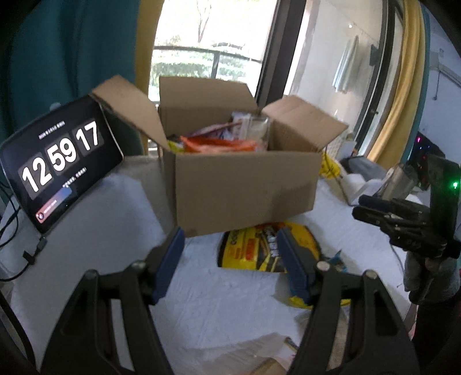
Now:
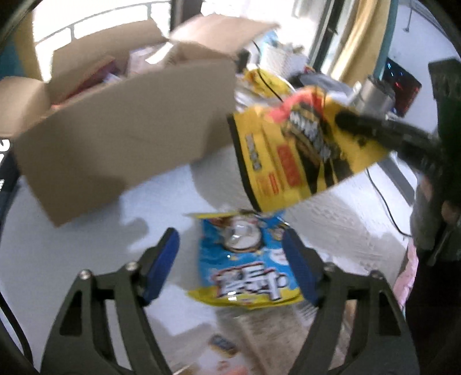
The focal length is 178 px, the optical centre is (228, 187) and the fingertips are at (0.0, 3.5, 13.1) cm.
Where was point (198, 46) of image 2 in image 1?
[292, 130]
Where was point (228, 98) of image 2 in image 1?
[314, 181]
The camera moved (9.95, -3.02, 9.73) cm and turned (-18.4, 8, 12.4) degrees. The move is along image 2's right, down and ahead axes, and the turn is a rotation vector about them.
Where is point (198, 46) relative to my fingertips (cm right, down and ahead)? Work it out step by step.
Same point in image 1: (292, 130)
Lens distortion: too large to triangulate
Depth ≈ 20.9 cm
Right of the camera ≈ -4.7 cm
Down from the camera ≈ -22.0 cm
Offset = (right, down, depth) − fingertips = (-4.7, -22.0, 20.9) − (0.0, 3.5, 13.1) = (-4.7, -25.5, 7.8) cm
If I closed now, would that point be between the fingertips? no
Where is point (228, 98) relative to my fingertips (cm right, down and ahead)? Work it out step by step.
Same point in image 1: (314, 181)
Lens distortion: too large to triangulate
Depth ≈ 19.6 cm
Right of the camera ≈ 0.0 cm
Down from the camera ≈ -10.7 cm
Offset = (right, down, depth) − fingertips = (0.0, -10.7, 19.6) − (0.0, 3.5, 13.1) = (0.0, -14.2, 6.5) cm
If I closed now, would that point be between the fingertips? no
